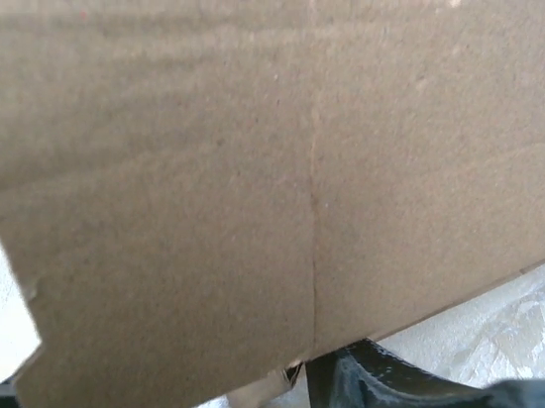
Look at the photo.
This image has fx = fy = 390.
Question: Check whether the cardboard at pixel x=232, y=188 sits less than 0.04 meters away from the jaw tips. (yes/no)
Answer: no

